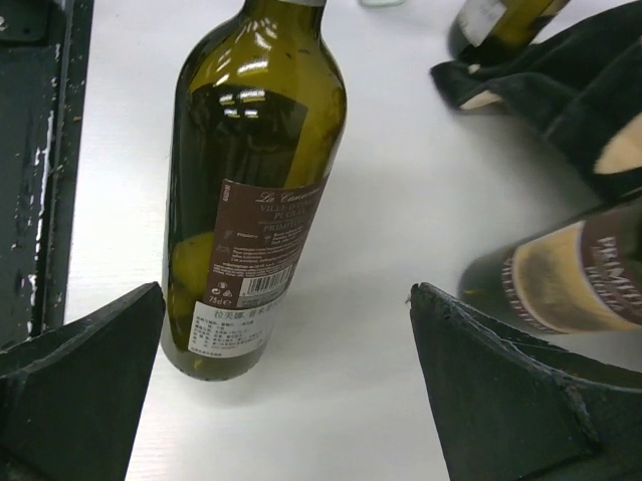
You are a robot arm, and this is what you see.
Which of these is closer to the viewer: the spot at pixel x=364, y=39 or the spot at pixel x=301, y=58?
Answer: the spot at pixel x=301, y=58
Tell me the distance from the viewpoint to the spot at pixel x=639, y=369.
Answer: 403 millimeters
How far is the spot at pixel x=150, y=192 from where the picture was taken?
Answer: 361 millimeters
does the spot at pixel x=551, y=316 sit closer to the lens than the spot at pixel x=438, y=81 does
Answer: yes
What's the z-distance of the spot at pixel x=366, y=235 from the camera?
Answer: 388 millimeters
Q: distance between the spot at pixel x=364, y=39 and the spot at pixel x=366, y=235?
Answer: 211 millimeters
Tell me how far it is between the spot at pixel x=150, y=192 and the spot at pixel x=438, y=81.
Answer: 302 millimeters
